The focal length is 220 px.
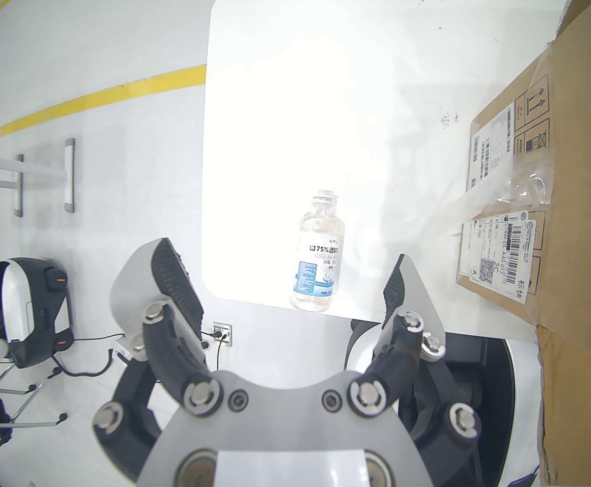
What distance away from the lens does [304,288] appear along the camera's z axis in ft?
1.041

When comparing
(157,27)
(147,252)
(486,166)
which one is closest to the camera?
(147,252)

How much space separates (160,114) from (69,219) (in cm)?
96.0

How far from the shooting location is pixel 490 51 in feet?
0.918

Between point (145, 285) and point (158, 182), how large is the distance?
130.4cm

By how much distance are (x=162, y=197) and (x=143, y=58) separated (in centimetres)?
79.2

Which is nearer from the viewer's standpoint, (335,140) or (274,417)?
(274,417)

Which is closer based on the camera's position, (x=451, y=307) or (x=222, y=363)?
(x=451, y=307)

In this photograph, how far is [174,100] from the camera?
3.641ft

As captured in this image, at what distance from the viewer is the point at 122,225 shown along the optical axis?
125.5 centimetres

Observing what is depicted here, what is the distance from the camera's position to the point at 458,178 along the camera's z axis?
31.0 centimetres

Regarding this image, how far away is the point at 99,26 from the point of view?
122.1cm

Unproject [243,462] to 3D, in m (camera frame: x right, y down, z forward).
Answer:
(-0.010, 0.049, 0.047)

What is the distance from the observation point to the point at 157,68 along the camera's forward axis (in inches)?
44.25

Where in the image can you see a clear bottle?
(319, 258)

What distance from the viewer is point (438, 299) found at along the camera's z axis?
33.0 cm

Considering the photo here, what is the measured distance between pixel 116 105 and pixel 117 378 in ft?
5.566

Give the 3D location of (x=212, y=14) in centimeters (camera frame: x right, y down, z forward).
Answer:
(-14.4, -44.2, 39.0)
